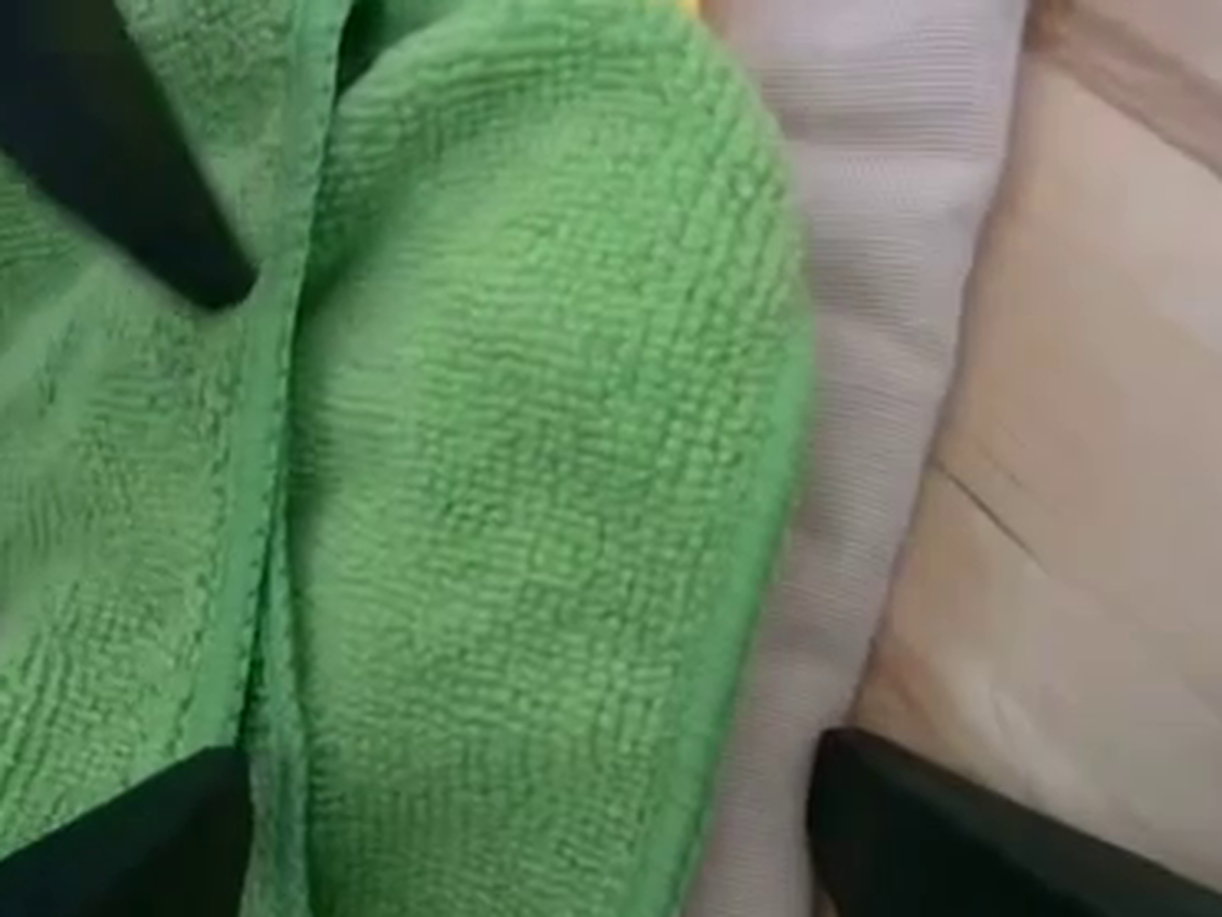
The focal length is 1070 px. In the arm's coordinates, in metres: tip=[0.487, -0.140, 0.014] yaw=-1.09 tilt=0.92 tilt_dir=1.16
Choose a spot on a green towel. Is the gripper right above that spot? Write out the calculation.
Green towel: pixel (510, 494)
Where the gripper would land: (553, 790)
Gap right in the image ≈ 0.001 m
Gap up in the image ≈ 0.030 m
Image right, in the arm's axes = (cos(yaw), sin(yaw)) = (cos(-1.09), sin(-1.09)) = (0.462, -0.887)
Image up, in the arm's axes = (-sin(yaw), cos(yaw)) = (0.887, 0.462)
Move = gap right · image right + gap up · image up = 0.001 · (0.462, -0.887) + 0.030 · (0.887, 0.462) = (0.027, 0.013) m
Target = tip + move = (0.487, -0.140) + (0.027, 0.013) = (0.514, -0.127) m
Length of the move = √(0.027² + 0.013²) = 0.030 m
Lined up (within 0.02 m)? 0.030 ≥ 0.02, so no
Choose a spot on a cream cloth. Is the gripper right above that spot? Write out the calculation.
Cream cloth: pixel (875, 330)
Where the gripper would land: (553, 790)
Gap right in the image ≈ 0.033 m
Gap up in the image ≈ 0.050 m
Image right, in the arm's axes = (cos(yaw), sin(yaw)) = (cos(-1.09), sin(-1.09)) = (0.462, -0.887)
Image up, in the arm's axes = (-sin(yaw), cos(yaw)) = (0.887, 0.462)
Move = gap right · image right + gap up · image up = 0.033 · (0.462, -0.887) + 0.050 · (0.887, 0.462) = (0.060, -0.006) m
Target = tip + move = (0.487, -0.140) + (0.060, -0.006) = (0.547, -0.146) m
Length of the move = √(0.060² + (-0.006)²) = 0.060 m
Lined up (within 0.02 m)? 0.060 ≥ 0.02, so no
